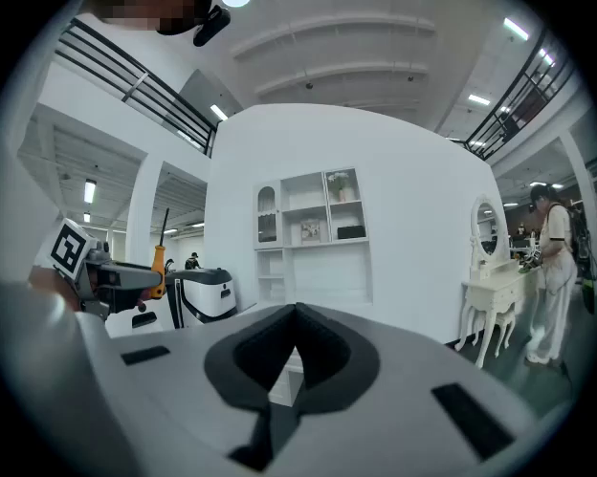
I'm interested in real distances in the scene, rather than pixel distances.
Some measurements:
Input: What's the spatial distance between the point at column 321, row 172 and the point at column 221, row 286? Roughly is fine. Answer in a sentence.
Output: The point at column 321, row 172 and the point at column 221, row 286 are 1.4m apart.
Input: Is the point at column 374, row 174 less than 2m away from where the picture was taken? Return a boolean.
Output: true
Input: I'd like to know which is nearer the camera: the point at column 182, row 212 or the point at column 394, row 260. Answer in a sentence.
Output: Of the point at column 182, row 212 and the point at column 394, row 260, nearest the camera position is the point at column 394, row 260.
